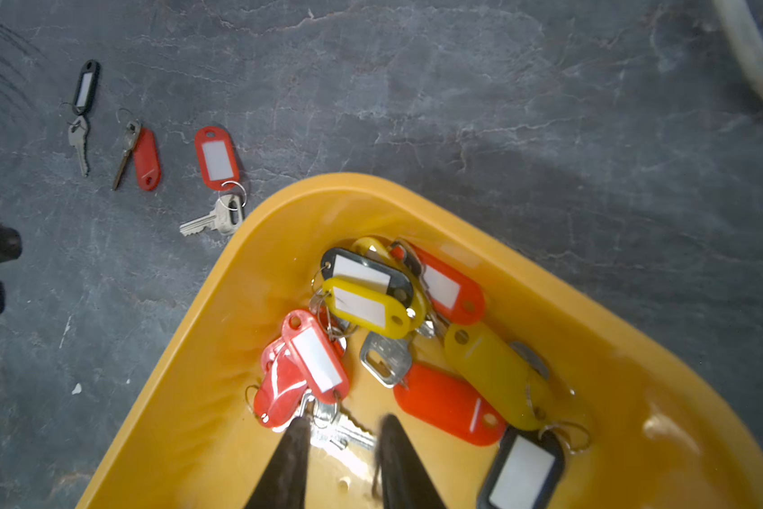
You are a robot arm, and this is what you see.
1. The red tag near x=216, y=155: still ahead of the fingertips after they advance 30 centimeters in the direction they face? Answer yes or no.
No.
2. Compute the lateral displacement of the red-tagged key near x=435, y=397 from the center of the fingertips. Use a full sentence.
The left/right displacement of the red-tagged key near x=435, y=397 relative to the tool tip is 4 centimeters right.
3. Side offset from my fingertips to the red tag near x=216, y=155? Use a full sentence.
The sideways correction needed to align the end effector with the red tag near x=216, y=155 is 8 centimeters left.
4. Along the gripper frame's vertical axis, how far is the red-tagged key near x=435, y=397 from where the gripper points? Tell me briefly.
Shift 3 centimeters down.
